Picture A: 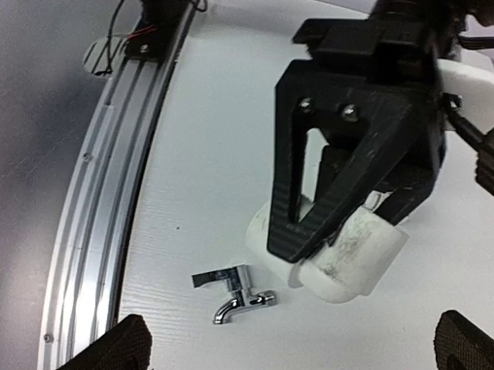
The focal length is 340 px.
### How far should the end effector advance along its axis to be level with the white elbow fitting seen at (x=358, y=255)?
approximately 0.032 m

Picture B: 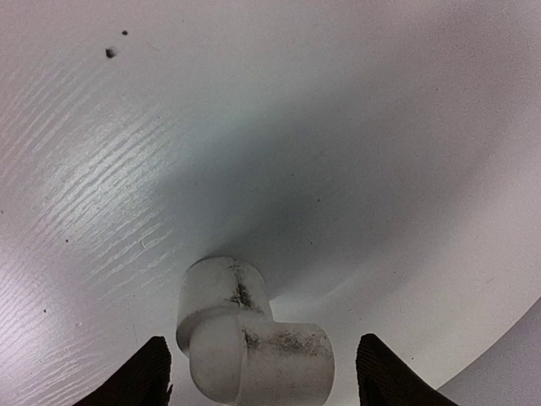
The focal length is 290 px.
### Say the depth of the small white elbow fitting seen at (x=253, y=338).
approximately 0.081 m

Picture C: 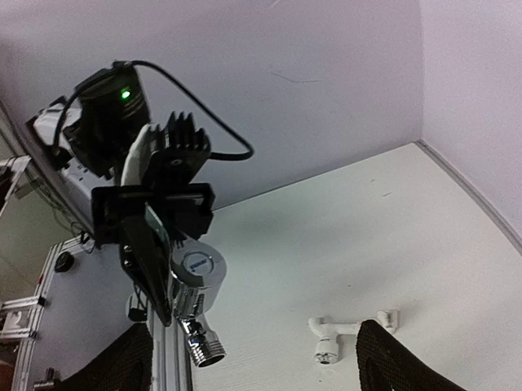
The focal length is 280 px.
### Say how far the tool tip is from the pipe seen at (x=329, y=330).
approximately 0.389 m

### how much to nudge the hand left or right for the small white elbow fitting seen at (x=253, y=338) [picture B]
0.005 m left

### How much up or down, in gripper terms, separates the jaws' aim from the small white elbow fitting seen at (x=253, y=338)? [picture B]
0.016 m up

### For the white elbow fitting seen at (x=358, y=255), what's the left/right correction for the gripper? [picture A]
0.022 m right

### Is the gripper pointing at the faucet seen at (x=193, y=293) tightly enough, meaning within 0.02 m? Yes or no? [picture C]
no

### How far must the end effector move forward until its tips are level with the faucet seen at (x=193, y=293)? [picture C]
approximately 0.035 m

